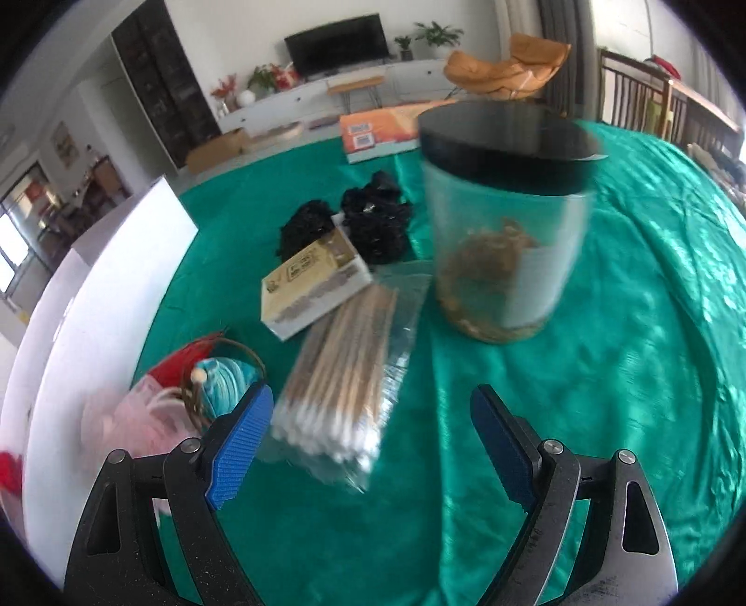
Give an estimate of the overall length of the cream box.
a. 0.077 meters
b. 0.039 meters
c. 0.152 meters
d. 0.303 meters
a
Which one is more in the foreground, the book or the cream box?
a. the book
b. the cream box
b
